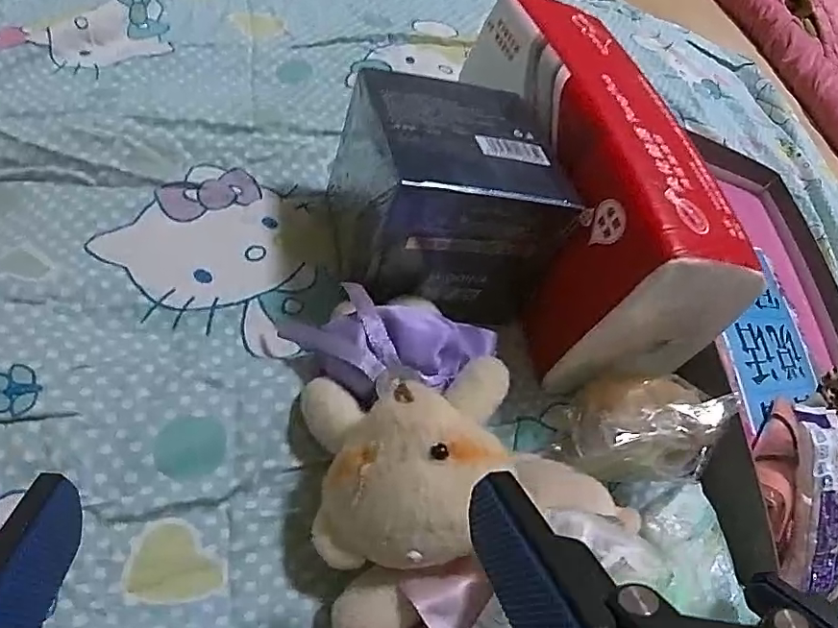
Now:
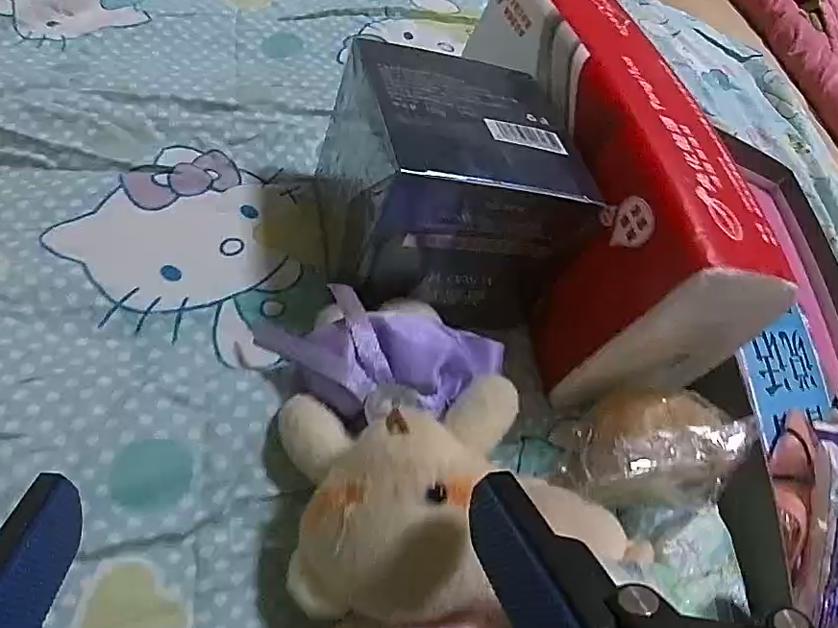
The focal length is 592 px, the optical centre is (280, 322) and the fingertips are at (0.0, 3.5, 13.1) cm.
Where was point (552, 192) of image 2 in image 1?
[535, 198]
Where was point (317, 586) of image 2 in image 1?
[338, 539]
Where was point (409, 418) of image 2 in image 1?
[413, 390]
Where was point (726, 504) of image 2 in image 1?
[707, 476]
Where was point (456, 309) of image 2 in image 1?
[456, 305]
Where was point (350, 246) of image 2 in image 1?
[359, 249]
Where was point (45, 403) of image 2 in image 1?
[96, 387]
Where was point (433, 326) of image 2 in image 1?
[434, 316]
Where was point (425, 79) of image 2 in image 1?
[422, 102]
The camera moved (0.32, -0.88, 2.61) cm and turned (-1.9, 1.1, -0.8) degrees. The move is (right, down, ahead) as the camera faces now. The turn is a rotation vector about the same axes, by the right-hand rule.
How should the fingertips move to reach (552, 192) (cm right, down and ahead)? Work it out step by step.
Match in image 1: (535, 198)
Lens distortion: significant, but it mostly cancels in the depth
Without the rotation = (535, 198) rotated by (1.9, -1.1, 0.8) degrees = (525, 182)
Disparity in x = 525 - 552 = -27 px
Pixels from centre = 525 - 280 = 245 px
Depth = (focal length × move right - pixels from centre × move ahead) / disparity = (592 × 0.32 - 245 × 2.61) / (-27) = (189.44 - 639.45) / (-27) = -450.01 / (-27) = 16.7 cm
Right of the camera ≈ 8.5 cm
Down from the camera ≈ -4.0 cm
Offset = (right, down, depth) - fingertips = (8.5, -4.0, 16.7) - (0.0, 3.5, 13.1) = (8.5, -7.5, 3.6) cm
Would closing now pinch that exact spot? no
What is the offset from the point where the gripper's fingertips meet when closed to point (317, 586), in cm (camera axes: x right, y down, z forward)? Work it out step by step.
Match in image 1: (338, 539)
Lens distortion: too large to triangulate
Depth by eye ≈ 13.6 cm
Right of the camera ≈ 0.9 cm
Down from the camera ≈ 6.5 cm
Offset = (right, down, depth) - fingertips = (0.9, 6.5, 13.6) - (0.0, 3.5, 13.1) = (0.9, 3.0, 0.5) cm
Would closing now pinch that exact spot? no
